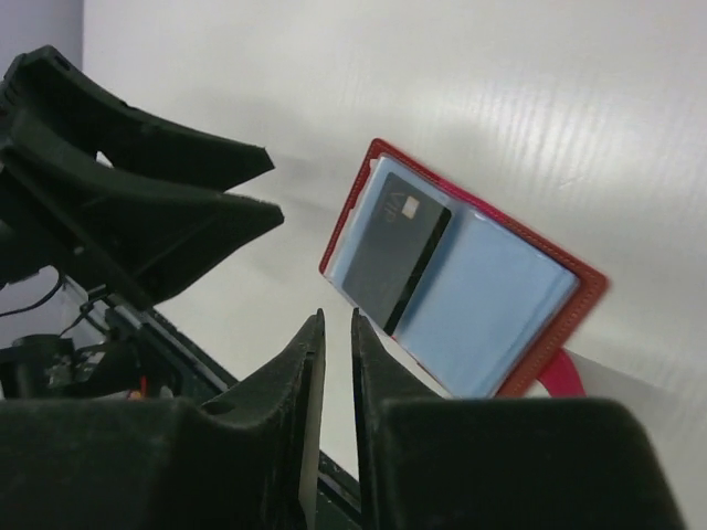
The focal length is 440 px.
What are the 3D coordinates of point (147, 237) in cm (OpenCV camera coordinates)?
(-9.8, -1.4, 20.2)

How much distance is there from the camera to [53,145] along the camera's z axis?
166 millimetres

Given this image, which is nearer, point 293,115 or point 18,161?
point 18,161

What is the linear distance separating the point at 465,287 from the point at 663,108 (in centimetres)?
11.8

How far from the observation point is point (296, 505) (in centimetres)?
7.2

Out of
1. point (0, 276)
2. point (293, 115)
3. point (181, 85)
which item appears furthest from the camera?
point (181, 85)

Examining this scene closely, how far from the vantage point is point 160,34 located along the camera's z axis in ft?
1.44

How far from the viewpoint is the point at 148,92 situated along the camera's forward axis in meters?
0.47

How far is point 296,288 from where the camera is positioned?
0.34 meters

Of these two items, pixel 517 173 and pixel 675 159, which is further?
pixel 517 173

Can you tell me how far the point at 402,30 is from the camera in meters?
0.26

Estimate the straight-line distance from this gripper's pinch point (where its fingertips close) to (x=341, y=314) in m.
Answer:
0.16

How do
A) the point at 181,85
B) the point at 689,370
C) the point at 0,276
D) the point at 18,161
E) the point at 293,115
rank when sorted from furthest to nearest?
the point at 181,85
the point at 293,115
the point at 0,276
the point at 689,370
the point at 18,161

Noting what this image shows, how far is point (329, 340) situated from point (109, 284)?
0.16 meters

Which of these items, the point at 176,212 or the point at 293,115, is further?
the point at 293,115

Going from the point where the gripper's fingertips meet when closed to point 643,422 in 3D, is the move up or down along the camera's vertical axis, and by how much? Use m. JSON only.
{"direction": "down", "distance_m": 0.050}

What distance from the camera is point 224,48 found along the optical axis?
0.37 meters

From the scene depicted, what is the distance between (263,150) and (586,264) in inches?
7.30

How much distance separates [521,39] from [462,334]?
0.504ft

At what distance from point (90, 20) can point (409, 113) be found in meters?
0.53

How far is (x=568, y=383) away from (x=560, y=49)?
0.16 meters

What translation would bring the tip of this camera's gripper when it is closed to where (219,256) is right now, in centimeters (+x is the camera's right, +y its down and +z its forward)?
(-6.6, -2.5, 7.9)

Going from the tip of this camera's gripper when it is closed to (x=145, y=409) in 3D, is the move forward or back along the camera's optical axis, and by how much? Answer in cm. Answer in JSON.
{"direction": "back", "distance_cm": 11.5}

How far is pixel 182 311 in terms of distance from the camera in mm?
460

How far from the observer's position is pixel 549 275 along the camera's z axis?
0.21 metres

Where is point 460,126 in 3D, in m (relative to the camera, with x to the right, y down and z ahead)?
(0.057, -0.078, 0.238)

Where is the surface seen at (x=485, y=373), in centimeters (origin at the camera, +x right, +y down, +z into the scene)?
(7.0, 5.7, 23.3)
